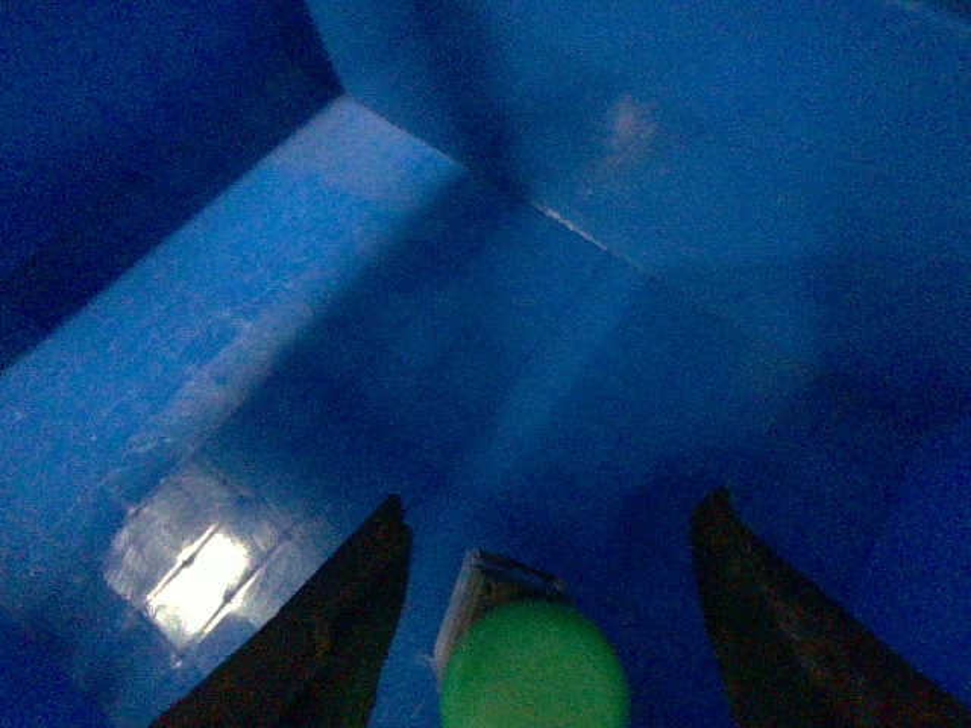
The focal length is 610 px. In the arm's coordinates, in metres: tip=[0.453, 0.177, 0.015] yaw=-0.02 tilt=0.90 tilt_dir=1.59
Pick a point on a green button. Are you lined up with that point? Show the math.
Green button: at (533, 668)
Where the gripper would land, going straight down: (540, 574)
Offset right in the image ≈ -0.004 m
Offset up in the image ≈ -0.023 m
Image right, in the arm's axes = (cos(yaw), sin(yaw)) = (cos(-0.02), sin(-0.02)) = (1.000, -0.020)
Image up, in the arm's axes = (-sin(yaw), cos(yaw)) = (0.020, 1.000)
Move = offset right × image right + offset up × image up = -0.004 × (1.000, -0.020) + (-0.023) × (0.020, 1.000) = (-0.004, -0.023) m
Goal = tip + move = (0.453, 0.177) + (-0.004, -0.023) = (0.449, 0.154) m
Length of the move = √((-0.004)² + (-0.023)²) = 0.023 m
Lined up (within 0.02 m)? 0.023 ≥ 0.02, so no
